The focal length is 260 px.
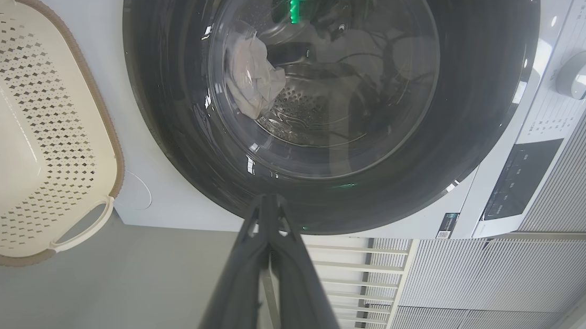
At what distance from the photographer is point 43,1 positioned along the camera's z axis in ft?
0.920

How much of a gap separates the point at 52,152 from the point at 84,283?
9.92 inches

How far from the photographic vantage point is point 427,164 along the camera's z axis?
0.340 m

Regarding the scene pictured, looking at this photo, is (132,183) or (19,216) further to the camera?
(132,183)

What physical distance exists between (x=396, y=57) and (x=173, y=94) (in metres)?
0.276

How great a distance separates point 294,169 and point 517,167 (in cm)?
30.9

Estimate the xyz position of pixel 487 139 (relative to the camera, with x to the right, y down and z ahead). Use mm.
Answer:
(215, -28, 292)

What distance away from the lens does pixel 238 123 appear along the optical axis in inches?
15.03

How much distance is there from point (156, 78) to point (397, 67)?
0.292 m

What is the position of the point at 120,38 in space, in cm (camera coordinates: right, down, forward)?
(-22.0, -16.1, 30.3)

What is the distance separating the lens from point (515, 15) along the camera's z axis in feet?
0.776

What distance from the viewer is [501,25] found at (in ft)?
0.802

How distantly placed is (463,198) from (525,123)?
13.1cm

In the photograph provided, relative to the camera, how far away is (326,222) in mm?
397

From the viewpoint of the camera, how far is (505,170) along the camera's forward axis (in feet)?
1.203

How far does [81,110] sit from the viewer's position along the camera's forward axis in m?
0.343

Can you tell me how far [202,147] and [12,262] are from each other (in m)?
0.238

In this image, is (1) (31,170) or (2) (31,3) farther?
(1) (31,170)

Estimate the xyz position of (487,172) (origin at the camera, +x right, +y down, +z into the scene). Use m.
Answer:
(0.269, 0.011, 0.370)

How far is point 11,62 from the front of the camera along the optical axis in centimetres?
30.0
